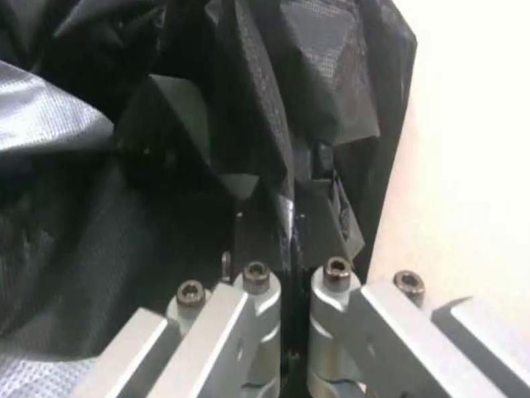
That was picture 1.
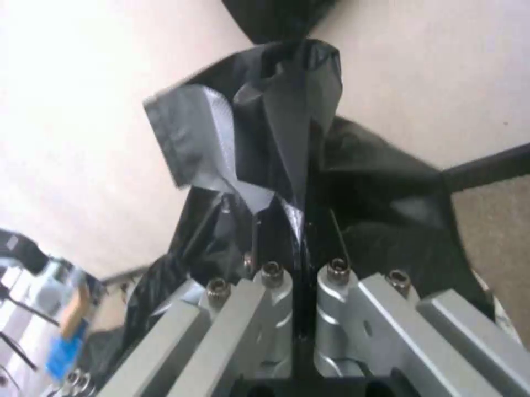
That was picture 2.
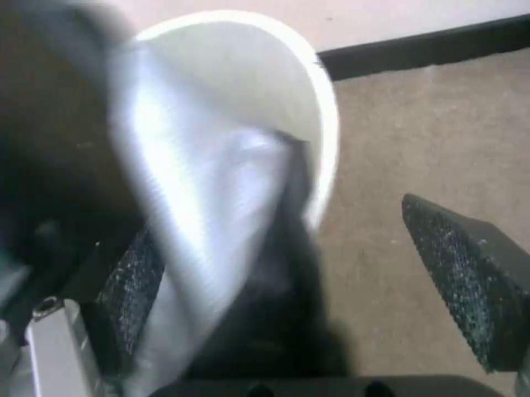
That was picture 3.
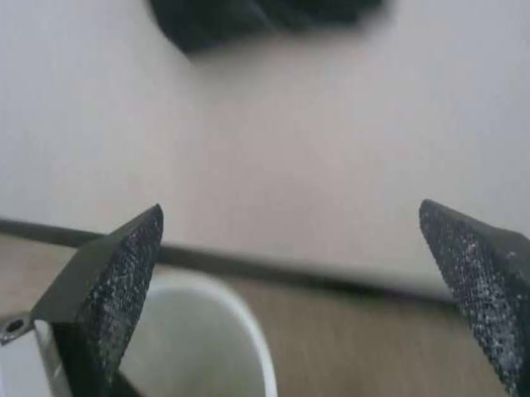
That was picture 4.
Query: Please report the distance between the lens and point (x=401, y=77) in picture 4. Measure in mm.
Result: 397 millimeters
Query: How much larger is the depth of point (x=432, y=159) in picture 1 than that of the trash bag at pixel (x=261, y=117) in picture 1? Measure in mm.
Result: 144 millimeters
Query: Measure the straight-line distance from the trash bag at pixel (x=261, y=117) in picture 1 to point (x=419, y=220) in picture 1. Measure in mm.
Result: 189 millimeters
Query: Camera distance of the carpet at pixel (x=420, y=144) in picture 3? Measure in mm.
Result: 474 millimeters
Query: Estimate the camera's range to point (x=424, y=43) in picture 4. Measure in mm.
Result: 367 millimeters
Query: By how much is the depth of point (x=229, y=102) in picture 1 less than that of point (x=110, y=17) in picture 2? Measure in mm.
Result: 332 millimeters
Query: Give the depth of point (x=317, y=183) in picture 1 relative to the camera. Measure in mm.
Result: 128 millimeters
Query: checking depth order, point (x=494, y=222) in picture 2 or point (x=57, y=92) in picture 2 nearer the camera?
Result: point (x=494, y=222) in picture 2
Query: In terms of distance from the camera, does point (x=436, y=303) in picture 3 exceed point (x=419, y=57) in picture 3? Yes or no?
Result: no
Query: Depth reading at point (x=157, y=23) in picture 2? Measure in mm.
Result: 445 millimeters
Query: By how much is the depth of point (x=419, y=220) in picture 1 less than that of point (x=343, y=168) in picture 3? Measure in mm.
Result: 220 millimeters
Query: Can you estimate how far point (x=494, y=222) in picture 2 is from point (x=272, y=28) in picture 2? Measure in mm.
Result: 475 millimeters
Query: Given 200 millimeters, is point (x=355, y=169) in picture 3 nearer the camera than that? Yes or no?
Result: no
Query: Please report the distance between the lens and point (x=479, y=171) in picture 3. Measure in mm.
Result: 434 millimeters
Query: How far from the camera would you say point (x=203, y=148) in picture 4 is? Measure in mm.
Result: 553 millimeters
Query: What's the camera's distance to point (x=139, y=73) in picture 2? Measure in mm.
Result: 515 millimeters
